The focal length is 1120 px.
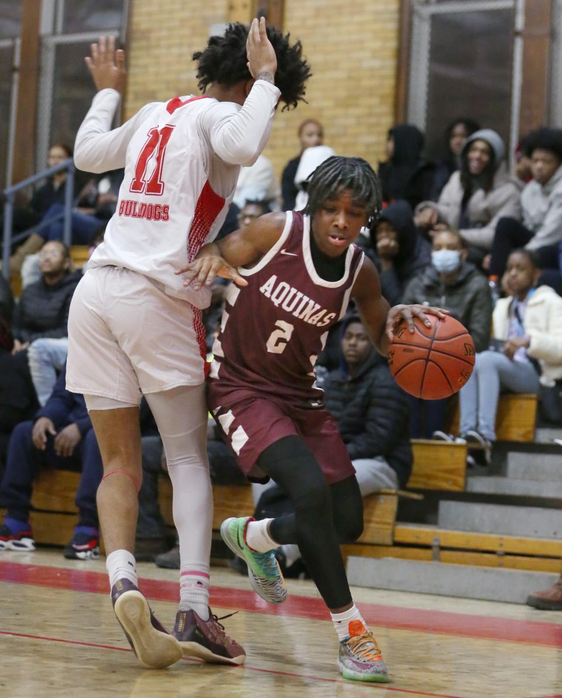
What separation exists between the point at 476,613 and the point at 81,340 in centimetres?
280

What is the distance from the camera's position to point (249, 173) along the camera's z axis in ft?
34.3

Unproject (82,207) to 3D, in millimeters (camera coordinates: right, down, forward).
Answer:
(-2113, -1506, 11859)

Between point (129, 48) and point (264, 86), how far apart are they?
387 inches

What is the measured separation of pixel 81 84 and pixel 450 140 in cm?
513

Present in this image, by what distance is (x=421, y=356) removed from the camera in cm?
372

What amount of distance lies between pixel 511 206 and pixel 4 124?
7022 millimetres

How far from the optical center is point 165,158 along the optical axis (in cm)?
351

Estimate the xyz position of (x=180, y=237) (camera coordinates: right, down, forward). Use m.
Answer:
(-0.32, -0.35, 3.48)

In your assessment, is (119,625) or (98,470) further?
(98,470)

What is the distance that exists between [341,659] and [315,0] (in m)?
9.65

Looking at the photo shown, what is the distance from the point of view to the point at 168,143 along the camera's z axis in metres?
3.53

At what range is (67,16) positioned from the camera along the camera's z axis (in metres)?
13.6

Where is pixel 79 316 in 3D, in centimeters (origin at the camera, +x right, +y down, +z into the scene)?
(-64, -10, 353)

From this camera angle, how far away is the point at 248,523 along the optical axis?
12.8ft

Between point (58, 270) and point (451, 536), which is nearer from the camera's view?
point (451, 536)

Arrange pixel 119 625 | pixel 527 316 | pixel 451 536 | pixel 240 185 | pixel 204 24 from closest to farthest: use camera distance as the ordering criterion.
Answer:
1. pixel 119 625
2. pixel 451 536
3. pixel 527 316
4. pixel 240 185
5. pixel 204 24

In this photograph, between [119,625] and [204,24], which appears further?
[204,24]

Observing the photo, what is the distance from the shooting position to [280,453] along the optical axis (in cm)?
344

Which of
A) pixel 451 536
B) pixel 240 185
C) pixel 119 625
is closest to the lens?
pixel 119 625

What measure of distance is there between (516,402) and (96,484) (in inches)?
111

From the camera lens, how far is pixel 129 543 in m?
3.40

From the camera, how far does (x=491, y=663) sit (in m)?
3.74
